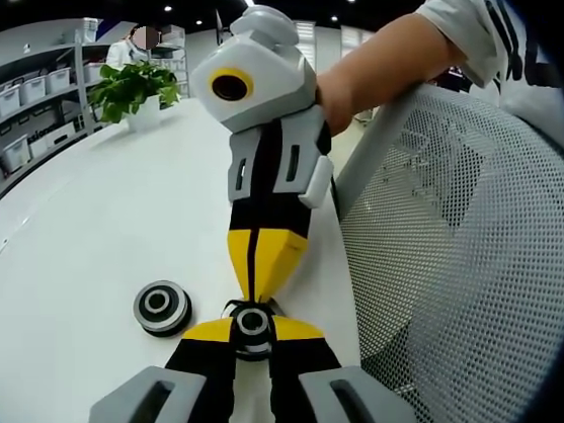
[request] between pixel column 138, row 333 and pixel column 441, row 169 which is further from camera
[reply] Pixel column 441, row 169, by depth.
[request] What's the depth of the free wheel located at column 162, row 307 in this frame?
[reply] It's roughly 116mm from the lens.
[request] Tell me if pixel column 185, row 91 is beyond 1700mm from the camera.
[reply] yes
[request] Distance of pixel column 100, row 142 from the lens?
[reply] I'd estimate 594mm.
